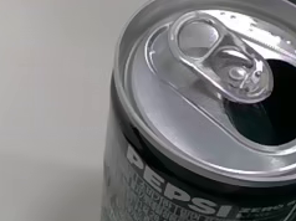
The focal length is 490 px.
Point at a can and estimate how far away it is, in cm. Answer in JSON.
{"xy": [229, 147], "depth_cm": 9.2}
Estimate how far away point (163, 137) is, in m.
0.092
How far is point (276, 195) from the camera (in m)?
0.090
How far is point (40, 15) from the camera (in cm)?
24.8
